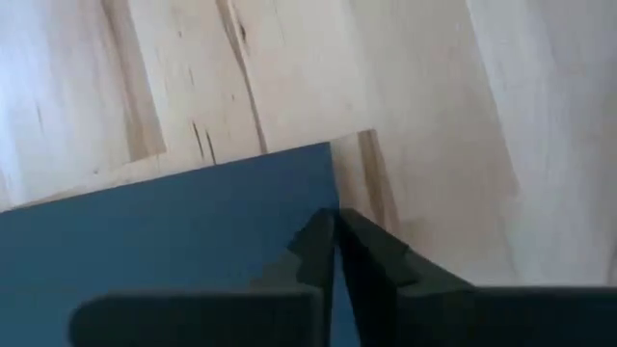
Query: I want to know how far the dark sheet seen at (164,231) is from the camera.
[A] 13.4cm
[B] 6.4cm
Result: A
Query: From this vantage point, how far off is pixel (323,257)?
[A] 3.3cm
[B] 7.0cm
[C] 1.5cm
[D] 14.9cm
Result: B
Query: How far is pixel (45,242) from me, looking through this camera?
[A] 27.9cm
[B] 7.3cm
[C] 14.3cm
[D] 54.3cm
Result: C
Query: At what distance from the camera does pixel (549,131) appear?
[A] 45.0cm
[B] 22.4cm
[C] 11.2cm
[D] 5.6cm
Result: C
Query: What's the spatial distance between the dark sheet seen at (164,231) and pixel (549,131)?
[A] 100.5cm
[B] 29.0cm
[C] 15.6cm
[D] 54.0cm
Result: C
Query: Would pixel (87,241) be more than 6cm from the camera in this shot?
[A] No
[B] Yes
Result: B
